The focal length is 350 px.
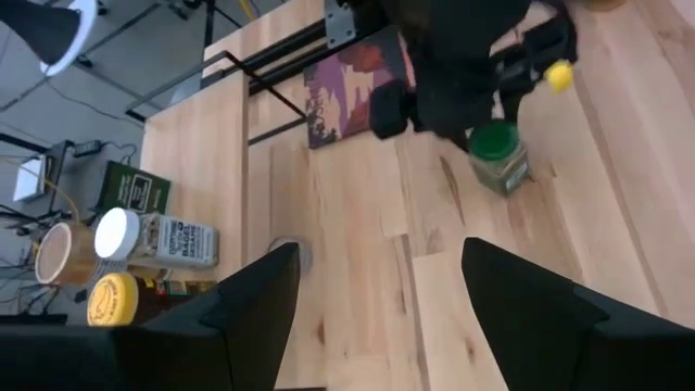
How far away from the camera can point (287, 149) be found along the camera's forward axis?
57.9cm

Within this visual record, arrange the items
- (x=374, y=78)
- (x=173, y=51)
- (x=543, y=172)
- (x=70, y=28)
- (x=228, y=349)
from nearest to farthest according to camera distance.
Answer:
(x=228, y=349) < (x=543, y=172) < (x=374, y=78) < (x=70, y=28) < (x=173, y=51)

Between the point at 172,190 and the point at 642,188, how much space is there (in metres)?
0.531

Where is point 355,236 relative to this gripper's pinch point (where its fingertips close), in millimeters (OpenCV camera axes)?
(-3, 31, 367)

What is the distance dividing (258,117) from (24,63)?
414.3 centimetres

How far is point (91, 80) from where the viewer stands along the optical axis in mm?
2787

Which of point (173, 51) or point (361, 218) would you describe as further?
point (173, 51)

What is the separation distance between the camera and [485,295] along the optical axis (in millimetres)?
92

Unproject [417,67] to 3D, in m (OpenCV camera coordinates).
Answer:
(0.056, -0.110, 0.293)

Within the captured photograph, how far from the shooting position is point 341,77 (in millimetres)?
553

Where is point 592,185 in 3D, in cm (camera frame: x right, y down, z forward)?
(25.4, -1.5, 36.6)

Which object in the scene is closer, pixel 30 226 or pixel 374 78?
pixel 374 78

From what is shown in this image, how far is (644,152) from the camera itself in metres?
0.353

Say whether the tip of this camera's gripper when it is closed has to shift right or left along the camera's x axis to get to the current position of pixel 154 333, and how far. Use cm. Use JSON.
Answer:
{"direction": "left", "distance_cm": 3.4}

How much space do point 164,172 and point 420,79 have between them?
1.191ft

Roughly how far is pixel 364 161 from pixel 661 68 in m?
0.346

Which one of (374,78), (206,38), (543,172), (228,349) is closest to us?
(228,349)

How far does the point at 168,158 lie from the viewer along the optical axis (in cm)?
47.7

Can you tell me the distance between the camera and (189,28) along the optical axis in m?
2.325

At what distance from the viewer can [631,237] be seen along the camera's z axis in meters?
0.339

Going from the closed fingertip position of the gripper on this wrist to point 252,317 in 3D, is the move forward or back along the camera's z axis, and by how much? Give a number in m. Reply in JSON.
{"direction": "back", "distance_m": 0.038}

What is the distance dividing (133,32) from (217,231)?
3.074 meters

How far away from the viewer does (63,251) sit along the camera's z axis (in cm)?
32.3

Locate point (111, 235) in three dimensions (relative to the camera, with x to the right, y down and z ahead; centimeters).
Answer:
(-20.7, 3.1, 30.2)

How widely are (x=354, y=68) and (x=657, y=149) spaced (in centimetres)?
39.0

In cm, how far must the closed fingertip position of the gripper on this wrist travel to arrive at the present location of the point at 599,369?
6.2
